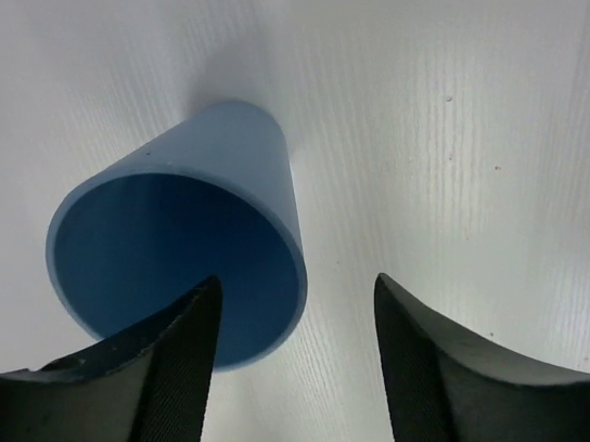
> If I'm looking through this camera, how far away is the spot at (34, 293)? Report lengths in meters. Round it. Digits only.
0.31
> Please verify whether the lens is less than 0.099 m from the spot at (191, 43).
no
